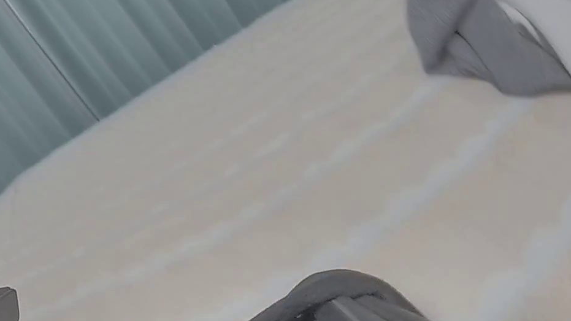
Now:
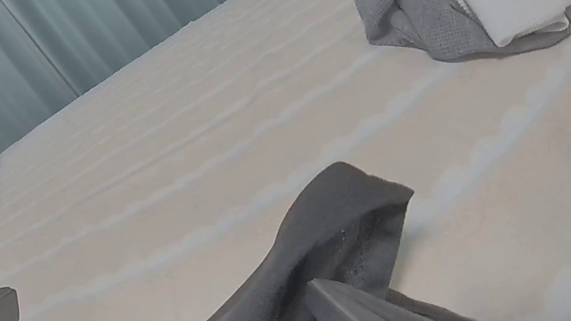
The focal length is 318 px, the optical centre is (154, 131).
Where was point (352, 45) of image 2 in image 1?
[406, 75]
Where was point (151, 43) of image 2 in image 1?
[172, 67]
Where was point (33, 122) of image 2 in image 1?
[51, 145]
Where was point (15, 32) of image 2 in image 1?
[34, 54]
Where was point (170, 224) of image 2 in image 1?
[210, 285]
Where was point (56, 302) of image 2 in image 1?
out of view
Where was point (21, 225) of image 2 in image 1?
[36, 263]
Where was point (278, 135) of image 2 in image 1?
[333, 181]
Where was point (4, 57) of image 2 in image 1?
[23, 78]
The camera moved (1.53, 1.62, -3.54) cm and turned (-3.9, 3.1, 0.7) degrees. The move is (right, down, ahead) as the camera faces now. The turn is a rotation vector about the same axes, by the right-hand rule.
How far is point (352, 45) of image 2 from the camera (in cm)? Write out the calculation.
Same point in image 1: (406, 75)
Lens distortion: too large to triangulate
Depth ≈ 28.8 cm
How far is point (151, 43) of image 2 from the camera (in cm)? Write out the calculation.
Same point in image 1: (172, 67)
Lens distortion: small
Corrected for the turn = (172, 67) rotated by (3.9, -3.1, -0.7) degrees = (154, 44)
Disparity in x = 154 - 151 = 3 px, too small to triangulate
Depth ≈ 139.3 cm
